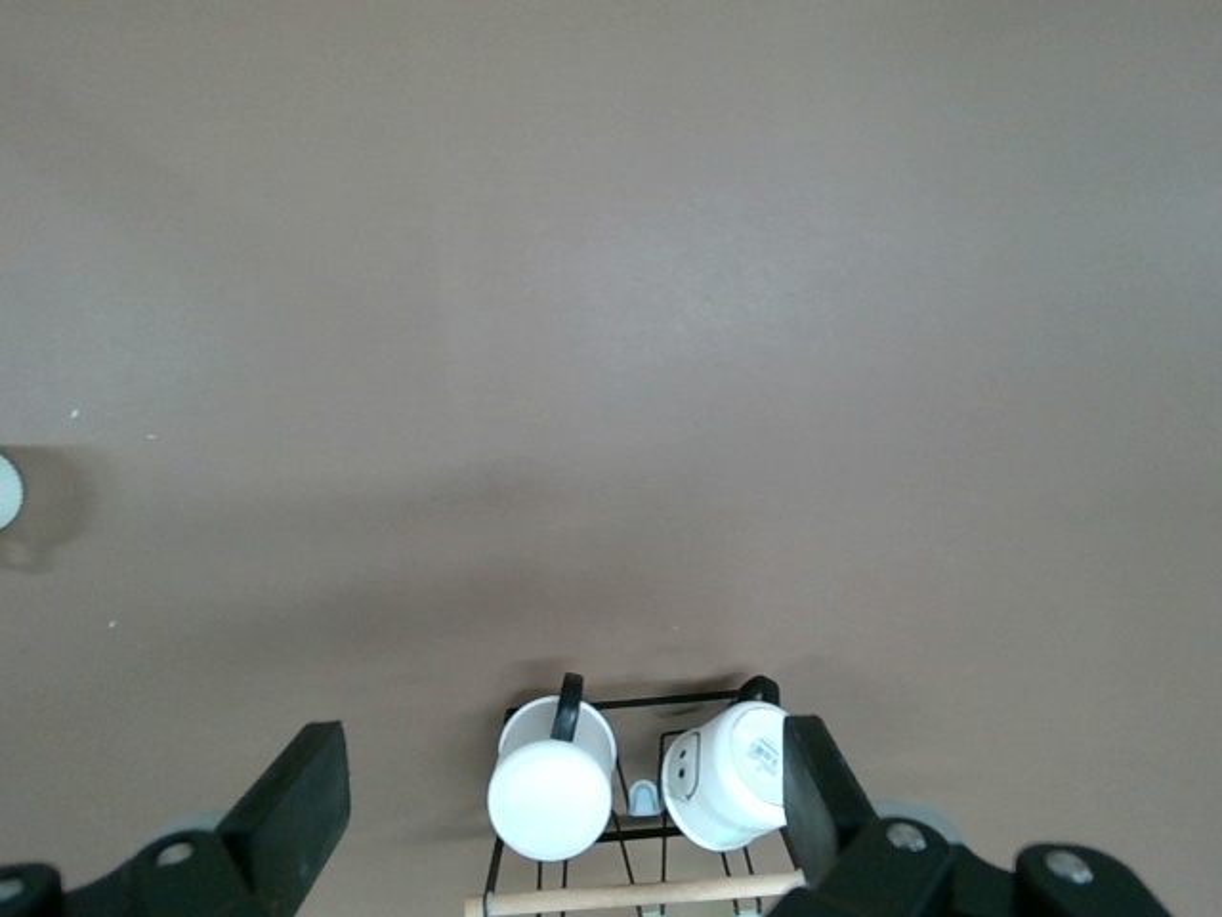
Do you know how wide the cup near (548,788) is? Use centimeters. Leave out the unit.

8.2

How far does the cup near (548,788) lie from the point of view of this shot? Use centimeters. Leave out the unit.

51.0

